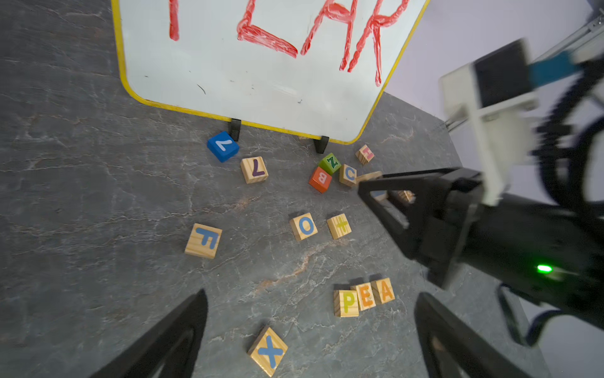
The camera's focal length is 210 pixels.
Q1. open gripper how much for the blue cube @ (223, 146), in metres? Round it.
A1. 0.03

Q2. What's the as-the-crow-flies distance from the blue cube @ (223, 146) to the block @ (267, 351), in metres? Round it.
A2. 0.23

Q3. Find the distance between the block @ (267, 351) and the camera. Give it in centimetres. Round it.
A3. 22

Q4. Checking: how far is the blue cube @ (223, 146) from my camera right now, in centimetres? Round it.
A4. 29

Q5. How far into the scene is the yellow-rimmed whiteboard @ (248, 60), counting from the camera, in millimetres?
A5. 270

